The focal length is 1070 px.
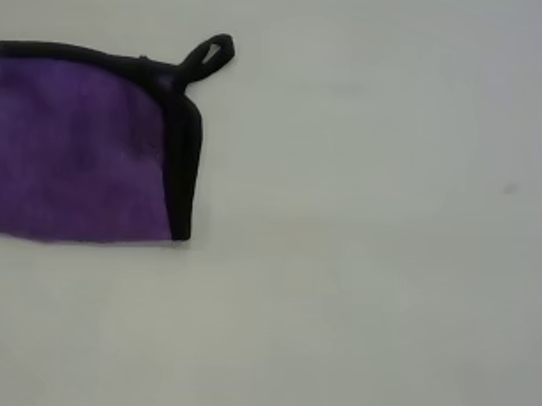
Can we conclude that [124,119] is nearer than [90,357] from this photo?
No

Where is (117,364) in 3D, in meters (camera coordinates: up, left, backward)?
(-0.076, 0.072, -0.496)

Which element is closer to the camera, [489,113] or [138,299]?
[138,299]

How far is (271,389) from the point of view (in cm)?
49.7

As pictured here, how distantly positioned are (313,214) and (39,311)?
0.485 feet

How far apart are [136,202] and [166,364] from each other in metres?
0.086

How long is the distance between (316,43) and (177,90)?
92 millimetres

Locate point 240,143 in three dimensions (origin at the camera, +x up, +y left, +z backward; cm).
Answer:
(3.2, 1.6, -57.6)

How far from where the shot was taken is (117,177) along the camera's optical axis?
539mm

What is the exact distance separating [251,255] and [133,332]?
73mm

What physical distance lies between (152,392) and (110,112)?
6.16 inches

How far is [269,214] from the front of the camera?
1.810 ft

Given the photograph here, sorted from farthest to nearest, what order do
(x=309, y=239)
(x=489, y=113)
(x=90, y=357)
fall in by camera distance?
(x=489, y=113), (x=309, y=239), (x=90, y=357)

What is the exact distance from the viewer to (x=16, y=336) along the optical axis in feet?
1.639

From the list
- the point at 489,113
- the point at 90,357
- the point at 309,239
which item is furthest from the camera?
the point at 489,113

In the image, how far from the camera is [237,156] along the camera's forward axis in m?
0.571

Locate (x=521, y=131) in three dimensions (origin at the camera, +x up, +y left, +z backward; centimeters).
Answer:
(3.8, -13.3, -59.7)

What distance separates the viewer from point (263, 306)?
1.711ft

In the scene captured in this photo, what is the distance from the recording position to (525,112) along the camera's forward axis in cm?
60.4

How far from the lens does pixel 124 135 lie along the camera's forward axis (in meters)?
0.555

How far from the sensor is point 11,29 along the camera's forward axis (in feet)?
1.992

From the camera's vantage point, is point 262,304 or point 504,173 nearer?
point 262,304

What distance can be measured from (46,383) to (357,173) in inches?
7.76
